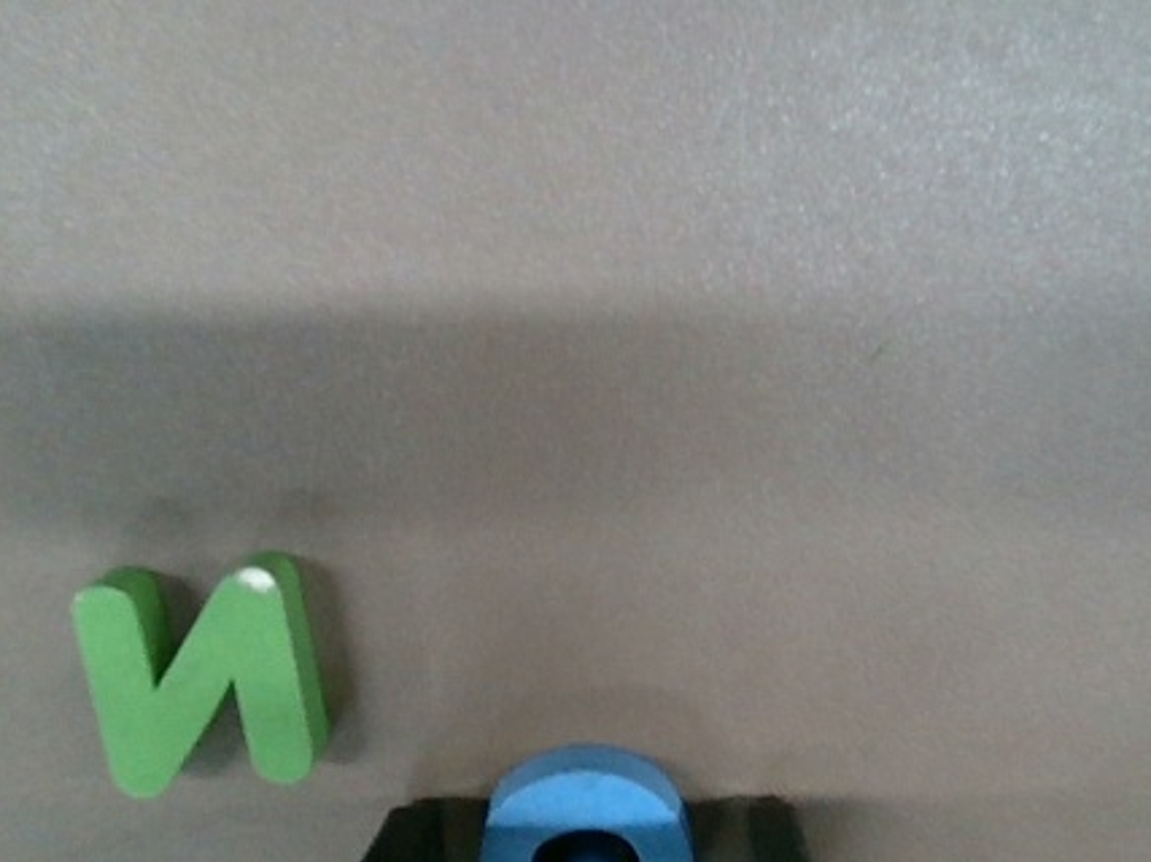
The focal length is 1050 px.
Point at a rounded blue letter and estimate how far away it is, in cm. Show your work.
Position in the image: (578, 855)
Endpoints: (481, 857), (696, 857)
Size in pixels = 696 - 481 = 215 px
Physical size ≈ 3.0 cm
Depth = focal length × physical size / size in pixels = 1050 × 3.0 / 215 = 14.7 cm
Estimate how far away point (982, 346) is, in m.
0.14
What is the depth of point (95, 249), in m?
0.14
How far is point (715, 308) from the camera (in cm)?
14.1
